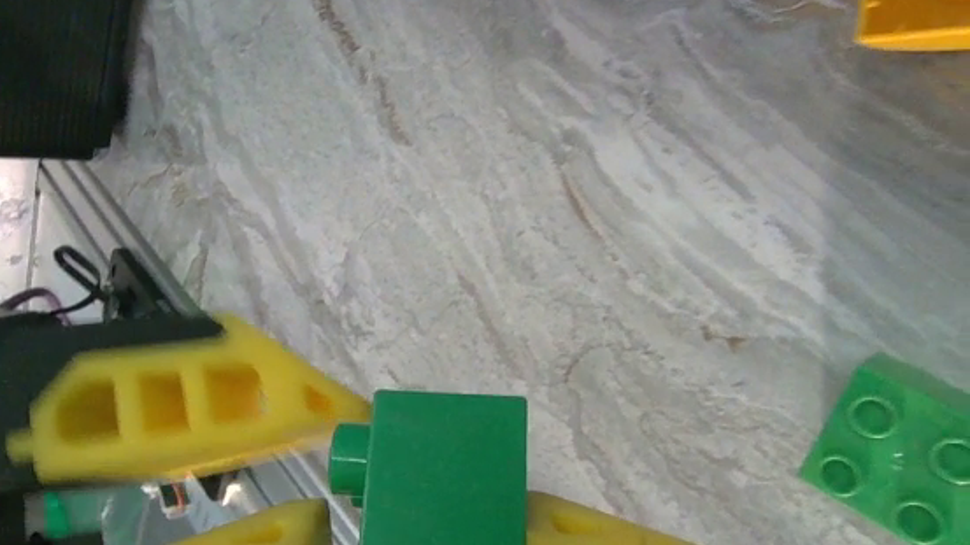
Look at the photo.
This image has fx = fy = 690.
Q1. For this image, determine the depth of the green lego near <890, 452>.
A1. 0.147 meters

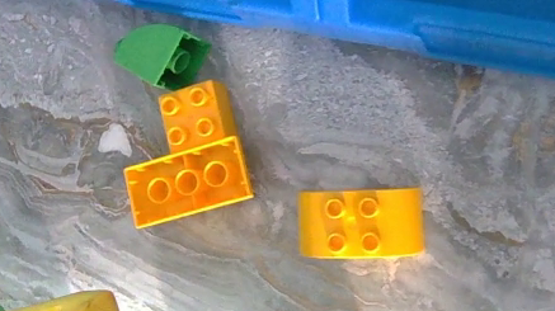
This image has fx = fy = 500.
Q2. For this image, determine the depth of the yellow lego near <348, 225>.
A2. 0.234 meters

